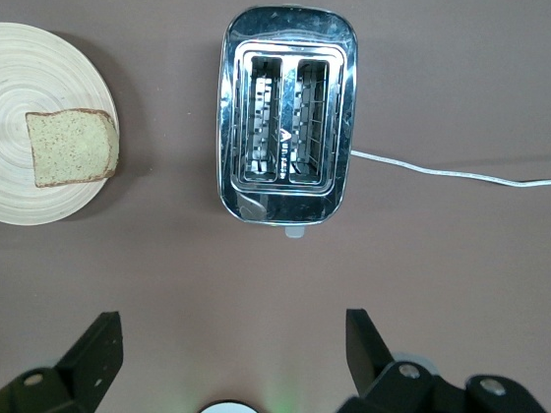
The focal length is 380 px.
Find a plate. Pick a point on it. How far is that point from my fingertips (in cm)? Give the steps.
Where the fingertips would meet: at (234, 317), depth: about 16.4 cm
Plate: at (6, 71), depth: about 57.0 cm
Ahead = object depth - fingertip depth = 57.0 - 16.4 = 40.6 cm
Right of the fingertips: about -37.1 cm
Down from the fingertips: about -22.2 cm
Total distance = sqrt(ahead^2 + right^2 + down^2) = sqrt(40.6^2 + (-37.1)^2 + (-22.2)^2) = 59.3 cm
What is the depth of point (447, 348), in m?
0.685
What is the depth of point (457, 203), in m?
0.634
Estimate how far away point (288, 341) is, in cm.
67.9
